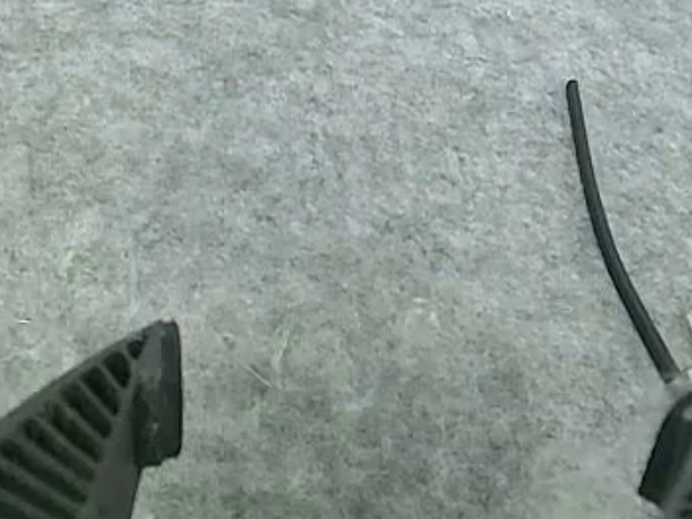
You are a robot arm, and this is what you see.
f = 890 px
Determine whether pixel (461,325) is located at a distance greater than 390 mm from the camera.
No.

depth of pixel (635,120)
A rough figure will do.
About 283 mm from the camera.

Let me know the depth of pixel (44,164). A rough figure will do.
Its depth is about 211 mm.

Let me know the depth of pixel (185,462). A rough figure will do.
The depth is 184 mm.

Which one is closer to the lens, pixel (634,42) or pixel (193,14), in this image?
Pretty sure it's pixel (193,14).

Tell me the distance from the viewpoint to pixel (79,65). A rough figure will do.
It's about 231 mm away.

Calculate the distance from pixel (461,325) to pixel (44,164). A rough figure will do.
It's about 109 mm.

